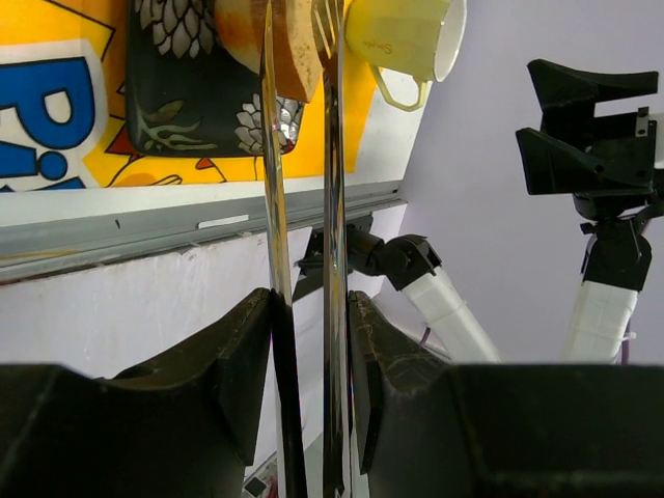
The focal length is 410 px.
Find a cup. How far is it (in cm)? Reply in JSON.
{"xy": [409, 36], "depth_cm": 39.8}
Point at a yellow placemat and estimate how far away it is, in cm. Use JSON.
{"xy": [73, 38], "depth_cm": 22.6}
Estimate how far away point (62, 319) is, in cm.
28.9
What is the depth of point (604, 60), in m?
0.670
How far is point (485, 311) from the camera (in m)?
0.852
